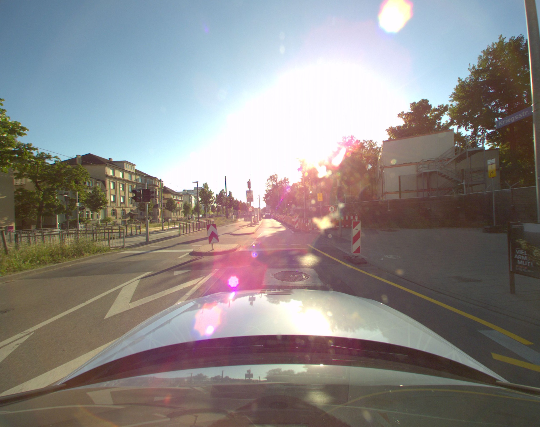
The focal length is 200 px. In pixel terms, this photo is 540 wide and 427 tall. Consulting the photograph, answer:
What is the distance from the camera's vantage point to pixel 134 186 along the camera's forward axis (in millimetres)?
64567

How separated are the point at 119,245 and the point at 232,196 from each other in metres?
36.1

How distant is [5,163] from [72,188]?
40.7 meters

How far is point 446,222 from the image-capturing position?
13061 mm

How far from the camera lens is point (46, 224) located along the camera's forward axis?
1568 inches

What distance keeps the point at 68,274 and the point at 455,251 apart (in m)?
11.9

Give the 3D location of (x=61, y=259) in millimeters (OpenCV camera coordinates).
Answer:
(-7238, 1597, 6895)

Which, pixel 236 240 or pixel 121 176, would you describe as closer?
pixel 236 240

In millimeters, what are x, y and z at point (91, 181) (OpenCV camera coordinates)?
(-42585, -7082, 47083)

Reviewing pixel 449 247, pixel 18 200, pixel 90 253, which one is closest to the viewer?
pixel 449 247

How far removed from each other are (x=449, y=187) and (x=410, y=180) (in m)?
3.27

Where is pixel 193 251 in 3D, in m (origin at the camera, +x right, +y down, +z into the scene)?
(-3.42, 1.63, 8.59)

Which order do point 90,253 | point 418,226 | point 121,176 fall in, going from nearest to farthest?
1. point 90,253
2. point 418,226
3. point 121,176

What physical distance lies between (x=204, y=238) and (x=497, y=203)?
56.6 ft

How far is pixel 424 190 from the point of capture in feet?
67.3

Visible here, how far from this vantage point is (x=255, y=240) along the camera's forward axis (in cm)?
1176

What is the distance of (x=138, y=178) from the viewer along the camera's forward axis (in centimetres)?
6711

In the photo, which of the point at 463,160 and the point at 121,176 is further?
the point at 121,176

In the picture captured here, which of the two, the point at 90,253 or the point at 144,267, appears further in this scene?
the point at 90,253

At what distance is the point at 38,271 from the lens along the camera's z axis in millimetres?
5640

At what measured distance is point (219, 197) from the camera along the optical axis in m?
36.6

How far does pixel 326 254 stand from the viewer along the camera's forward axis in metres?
7.43

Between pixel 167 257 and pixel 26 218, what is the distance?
55.1 metres
